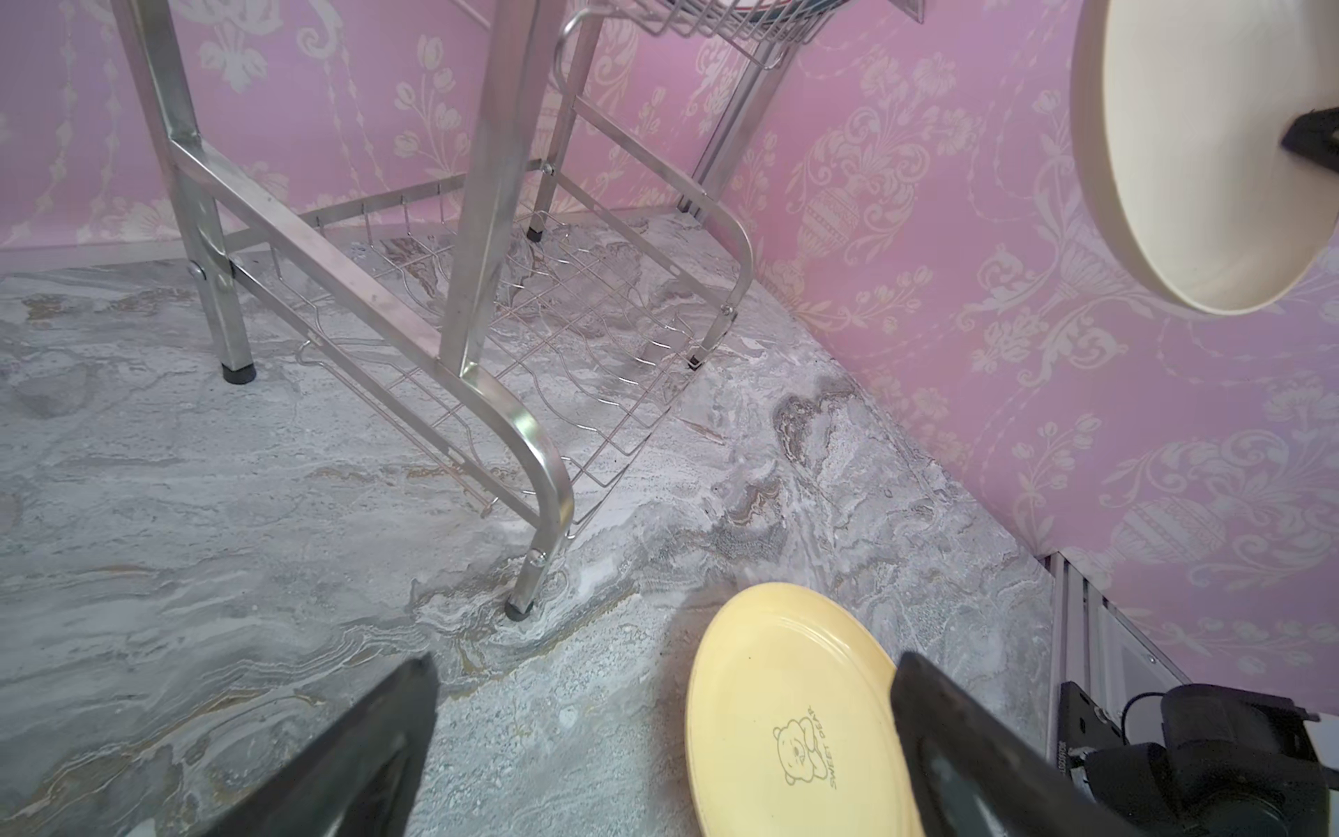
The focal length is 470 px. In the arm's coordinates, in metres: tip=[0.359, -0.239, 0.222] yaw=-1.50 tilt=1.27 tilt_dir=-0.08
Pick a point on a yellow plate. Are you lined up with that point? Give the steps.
Yellow plate: at (797, 765)
Going straight down, the gripper lands at: (475, 810)
Error right in the image: about 0.198 m
Error up in the image: about 0.028 m
Image right, in the arm's axes = (cos(yaw), sin(yaw)) = (cos(-1.50), sin(-1.50)) = (0.071, -0.997)
Image up, in the arm's axes = (-sin(yaw), cos(yaw)) = (0.997, 0.071)
Move = error right * image right + error up * image up = 0.198 * (0.071, -0.997) + 0.028 * (0.997, 0.071) = (0.042, -0.195) m
New position = tip + move = (0.359, -0.239) + (0.042, -0.195) = (0.401, -0.434) m
Length of the move = sqrt(0.042^2 + (-0.195)^2) = 0.199 m
Lined up (within 0.02 m)? 0.199 >= 0.02, so no
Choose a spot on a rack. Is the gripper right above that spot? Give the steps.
Rack: at (523, 338)
Going straight down, the gripper lands at: (475, 810)
Error right in the image: about -0.041 m, after correcting for the viewing angle (in raw pixels, the point is right of the landing spot)
Error up in the image: about 0.321 m
Image right, in the arm's axes = (cos(yaw), sin(yaw)) = (cos(-1.50), sin(-1.50)) = (0.071, -0.997)
Image up, in the arm's axes = (-sin(yaw), cos(yaw)) = (0.997, 0.071)
Move = error right * image right + error up * image up = -0.041 * (0.071, -0.997) + 0.321 * (0.997, 0.071) = (0.317, 0.064) m
New position = tip + move = (0.359, -0.239) + (0.317, 0.064) = (0.676, -0.175) m
Length of the move = sqrt(0.317^2 + 0.064^2) = 0.323 m
Lined up (within 0.02 m)? 0.323 >= 0.02, so no
